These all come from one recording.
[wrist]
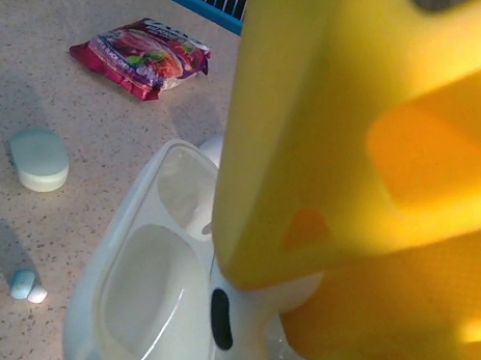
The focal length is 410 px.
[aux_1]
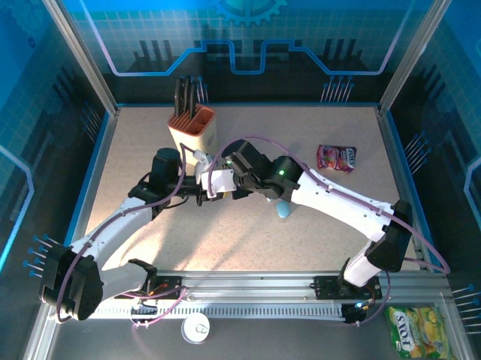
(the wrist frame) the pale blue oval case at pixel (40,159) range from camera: 348 millimetres
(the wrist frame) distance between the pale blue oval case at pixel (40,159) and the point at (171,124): 157 millimetres
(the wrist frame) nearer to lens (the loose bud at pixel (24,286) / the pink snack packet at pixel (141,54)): the loose bud
